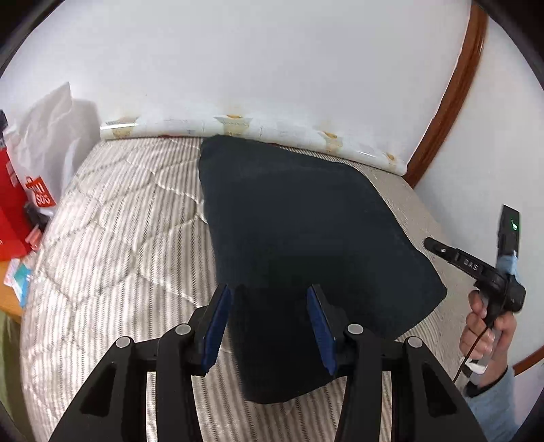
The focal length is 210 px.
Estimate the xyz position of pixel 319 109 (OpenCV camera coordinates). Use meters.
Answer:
(0.122, -0.287, 0.419)

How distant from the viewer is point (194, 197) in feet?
0.933

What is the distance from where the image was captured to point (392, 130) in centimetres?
49.9

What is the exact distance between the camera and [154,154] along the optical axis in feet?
1.115

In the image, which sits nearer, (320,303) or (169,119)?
(320,303)

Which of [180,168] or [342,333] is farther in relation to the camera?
[180,168]

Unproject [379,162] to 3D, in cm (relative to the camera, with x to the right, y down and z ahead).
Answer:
(34.3, -21.5, 54.7)

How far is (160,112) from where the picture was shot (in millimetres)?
368

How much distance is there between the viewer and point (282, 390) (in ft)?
0.328

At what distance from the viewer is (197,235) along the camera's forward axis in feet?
0.798

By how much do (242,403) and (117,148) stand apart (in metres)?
0.478

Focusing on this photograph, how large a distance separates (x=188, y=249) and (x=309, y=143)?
1.225 ft

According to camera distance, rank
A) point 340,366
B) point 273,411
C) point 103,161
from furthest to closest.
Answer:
1. point 103,161
2. point 273,411
3. point 340,366

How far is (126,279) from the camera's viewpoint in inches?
7.11

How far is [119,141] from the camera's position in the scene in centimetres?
34.8

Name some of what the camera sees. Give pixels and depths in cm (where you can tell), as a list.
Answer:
- patterned roll [237, 125]: 41.5 cm
- striped bed cover [119, 211]: 23.5 cm
- dark navy garment [289, 221]
- white plastic bag [47, 129]
- red shopping bag [13, 211]

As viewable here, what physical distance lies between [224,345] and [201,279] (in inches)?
2.89

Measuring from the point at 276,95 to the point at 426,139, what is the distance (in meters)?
0.562
